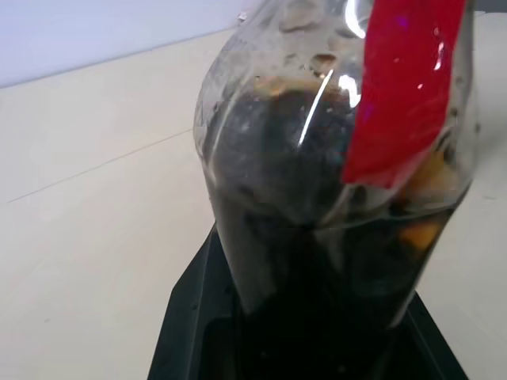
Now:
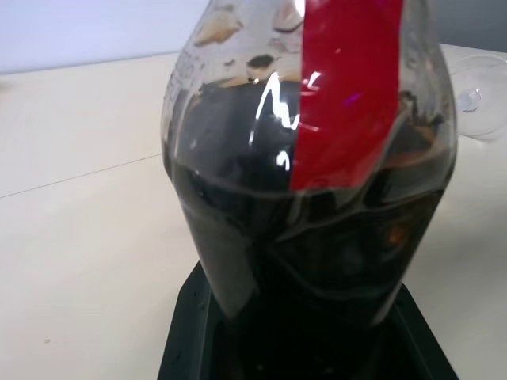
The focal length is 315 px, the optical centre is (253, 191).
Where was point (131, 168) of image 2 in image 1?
[111, 172]
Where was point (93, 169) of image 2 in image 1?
[75, 178]
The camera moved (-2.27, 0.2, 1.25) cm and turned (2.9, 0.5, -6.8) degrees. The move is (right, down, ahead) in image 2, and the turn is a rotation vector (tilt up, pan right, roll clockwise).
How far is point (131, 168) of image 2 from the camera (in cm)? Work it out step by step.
In image 1: (111, 172)
Lens distortion: small
Without the rotation = (111, 172) rotated by (-2.9, -0.5, 6.8) degrees = (110, 171)
Shift in x = 110 - 131 = -21 px
Pixels from centre = 110 - 253 = -143 px
Depth = (focal length * move right - pixels from centre * move ahead) / shift = (315 * (-2.27) - (-143) * 1.25) / (-21) = (-715.05 - (-178.75)) / (-21) = -536.3 / (-21) = 25.5 cm
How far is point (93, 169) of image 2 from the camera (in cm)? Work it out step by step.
In image 1: (75, 178)
Lens distortion: small
Without the rotation = (75, 178) rotated by (-2.9, -0.5, 6.8) degrees = (74, 173)
Shift in x = 74 - 93 = -19 px
Pixels from centre = 74 - 253 = -179 px
Depth = (focal length * move right - pixels from centre * move ahead) / shift = (315 * (-2.27) - (-179) * 1.25) / (-19) = (-715.05 - (-223.75)) / (-19) = -491.3 / (-19) = 25.9 cm
